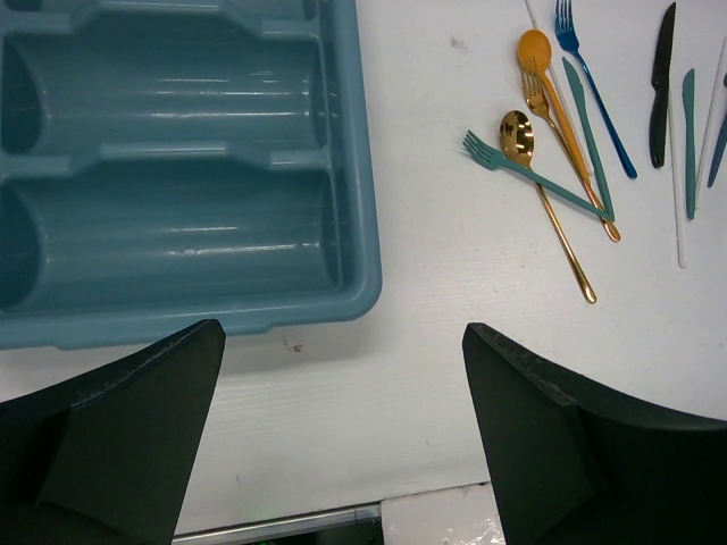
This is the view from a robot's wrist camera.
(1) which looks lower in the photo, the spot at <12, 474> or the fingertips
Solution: the spot at <12, 474>
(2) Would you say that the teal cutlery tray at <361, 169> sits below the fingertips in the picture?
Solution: no
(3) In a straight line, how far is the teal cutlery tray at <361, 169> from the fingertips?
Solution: 0.203 m
